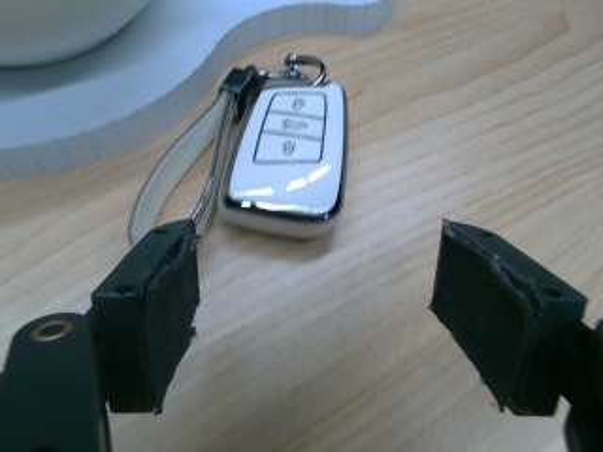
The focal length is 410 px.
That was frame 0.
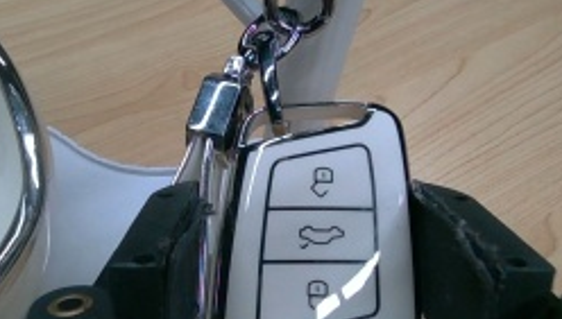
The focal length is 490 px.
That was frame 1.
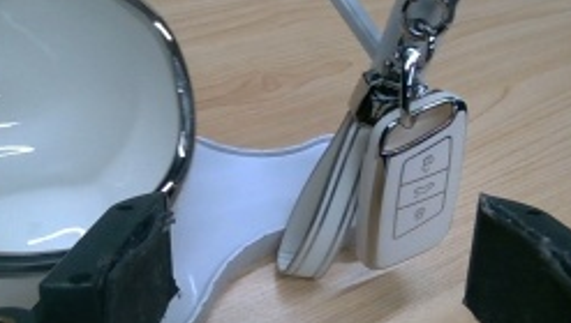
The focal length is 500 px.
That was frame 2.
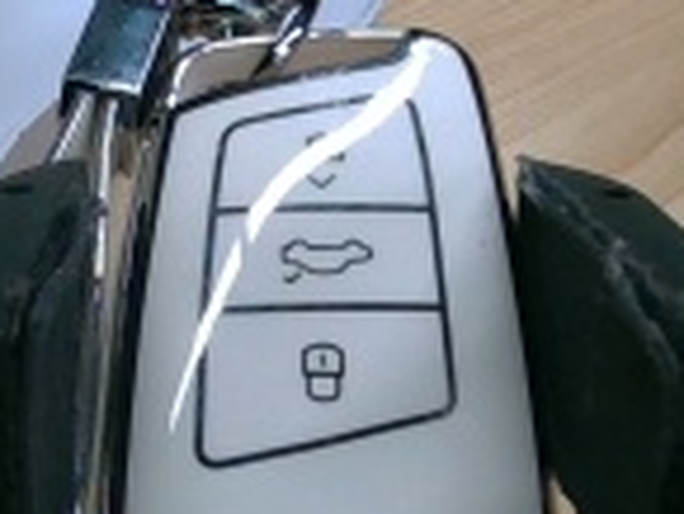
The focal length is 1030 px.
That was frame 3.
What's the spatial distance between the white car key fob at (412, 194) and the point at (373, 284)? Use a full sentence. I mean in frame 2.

A straight line from the white car key fob at (412, 194) to the point at (373, 284) would be 5.5 centimeters long.

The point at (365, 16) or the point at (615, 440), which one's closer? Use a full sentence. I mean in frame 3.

Between the point at (615, 440) and the point at (365, 16), the one closer to the camera is the point at (615, 440).

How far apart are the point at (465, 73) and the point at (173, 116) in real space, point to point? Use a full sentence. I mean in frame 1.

The real-world distance between the point at (465, 73) and the point at (173, 116) is approximately 16.2 centimeters.

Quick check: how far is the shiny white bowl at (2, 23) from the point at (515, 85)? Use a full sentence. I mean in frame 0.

Measured point to point, the shiny white bowl at (2, 23) and the point at (515, 85) are 20.5 centimeters apart.

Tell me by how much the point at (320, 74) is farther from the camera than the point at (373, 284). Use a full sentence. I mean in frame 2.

Measured from the camera, the point at (320, 74) sits behind the point at (373, 284) by 9.3 centimeters.

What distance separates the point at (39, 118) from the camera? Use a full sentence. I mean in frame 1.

Looking through the camera, the point at (39, 118) is about 12.5 centimeters away.

